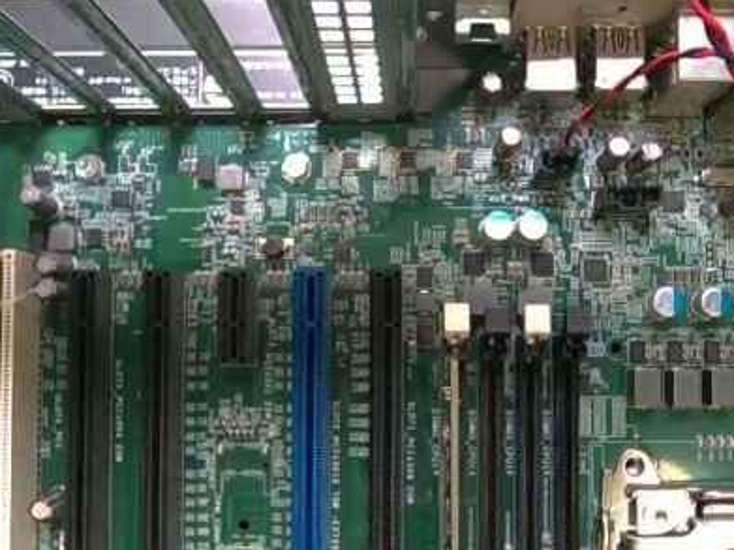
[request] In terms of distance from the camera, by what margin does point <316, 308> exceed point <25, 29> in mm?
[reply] 35 mm
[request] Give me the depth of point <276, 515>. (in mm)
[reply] 201 mm
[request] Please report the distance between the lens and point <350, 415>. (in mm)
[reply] 204 mm
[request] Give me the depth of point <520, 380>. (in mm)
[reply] 198 mm
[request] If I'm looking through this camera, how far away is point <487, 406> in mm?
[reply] 199 mm
